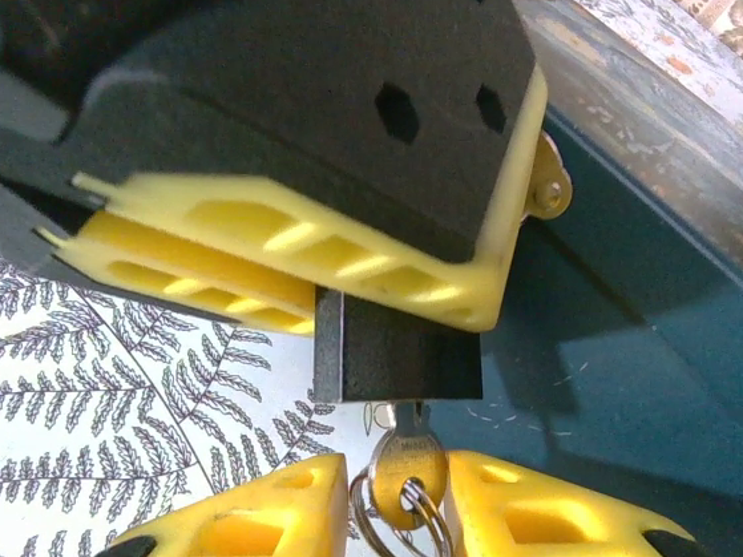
Where would you grab the blue painted tin seen at (653, 360), its left or right side, to pull it in toward the middle of the image?
left
In a coordinate system for this image where y increases upward, would the padlock seen at (394, 354) get a higher y value than the key seen at (407, 473)?
yes
To group a napkin with the blue painted tin seen at (653, 360), which side of the photo, right or left, should it be placed on?
right
With y measured upward from the image's bottom edge, is the y of the key seen at (407, 473) less than the y of the padlock seen at (394, 354)?
yes
